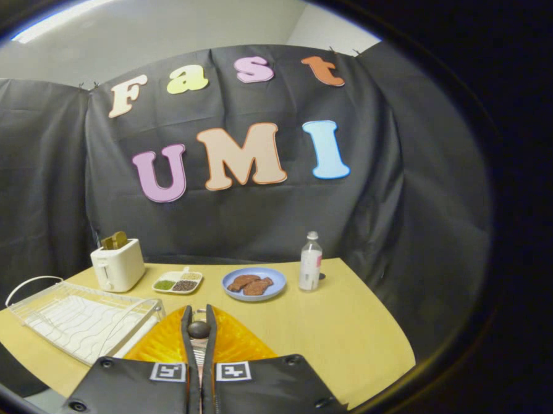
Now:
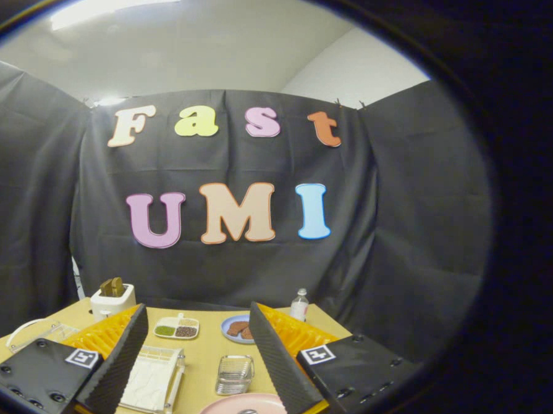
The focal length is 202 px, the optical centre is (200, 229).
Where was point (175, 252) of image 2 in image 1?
[184, 204]
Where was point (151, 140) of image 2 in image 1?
[146, 104]
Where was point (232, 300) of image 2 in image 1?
[247, 253]
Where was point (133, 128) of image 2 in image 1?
[129, 97]
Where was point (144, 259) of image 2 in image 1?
[156, 215]
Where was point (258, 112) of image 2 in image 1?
[247, 61]
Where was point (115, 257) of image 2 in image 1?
[128, 217]
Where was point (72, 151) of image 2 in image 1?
[77, 129]
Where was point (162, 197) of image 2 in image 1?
[163, 151]
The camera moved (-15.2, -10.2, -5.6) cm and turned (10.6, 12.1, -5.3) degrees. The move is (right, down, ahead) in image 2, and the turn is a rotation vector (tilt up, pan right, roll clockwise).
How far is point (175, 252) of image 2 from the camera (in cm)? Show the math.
In image 1: (184, 204)
Lens distortion: small
With the camera's turn undone = (184, 204) rotated by (-10.6, -12.1, 5.3) degrees = (141, 238)
Parallax in x = 141 − 175 = -34 px
Pixels from centre = 141 − 200 = -59 px
Depth = (focal length × move right − pixels from centre × move ahead) / parallax = (202 × (-15.2) − (-59) × (-5.6)) / (-34) = (-3070.4 − 330.4) / (-34) = -3400.8 / (-34) = 100.0 cm
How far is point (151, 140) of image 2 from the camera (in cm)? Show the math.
In image 1: (146, 104)
Lens distortion: too large to triangulate
Depth ≈ 101.8 cm
